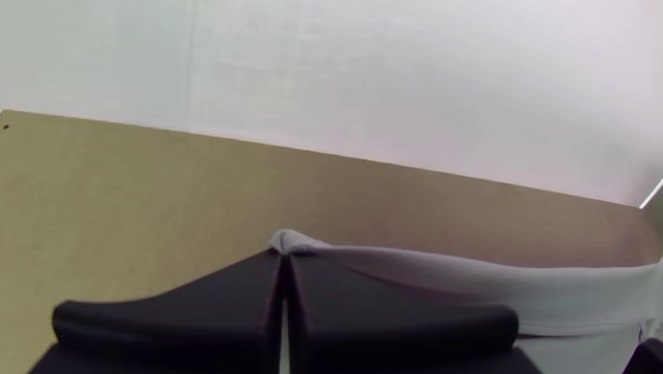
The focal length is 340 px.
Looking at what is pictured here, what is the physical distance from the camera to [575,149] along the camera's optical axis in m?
0.434

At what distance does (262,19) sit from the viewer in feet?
0.802

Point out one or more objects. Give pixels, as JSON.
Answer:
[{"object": "pale tuft", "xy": [295, 240]}]

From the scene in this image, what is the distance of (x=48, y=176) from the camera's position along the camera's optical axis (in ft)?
0.665

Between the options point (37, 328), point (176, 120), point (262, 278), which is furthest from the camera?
point (176, 120)

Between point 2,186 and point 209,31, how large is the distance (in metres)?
0.220

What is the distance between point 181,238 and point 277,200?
82mm

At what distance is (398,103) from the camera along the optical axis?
1.075ft

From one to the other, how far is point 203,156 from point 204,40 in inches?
3.88

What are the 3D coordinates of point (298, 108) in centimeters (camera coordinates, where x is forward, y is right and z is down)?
(31.3, -3.0, -7.4)

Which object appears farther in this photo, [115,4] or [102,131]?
[102,131]

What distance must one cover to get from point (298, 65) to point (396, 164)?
143 millimetres

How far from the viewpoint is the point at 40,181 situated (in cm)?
19.7

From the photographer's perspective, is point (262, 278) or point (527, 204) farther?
point (527, 204)

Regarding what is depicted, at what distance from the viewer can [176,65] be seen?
0.258m

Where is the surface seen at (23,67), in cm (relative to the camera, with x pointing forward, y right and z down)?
(21.3, -29.6, -11.3)

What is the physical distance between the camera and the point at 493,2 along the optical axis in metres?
0.257

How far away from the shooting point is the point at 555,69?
0.322m
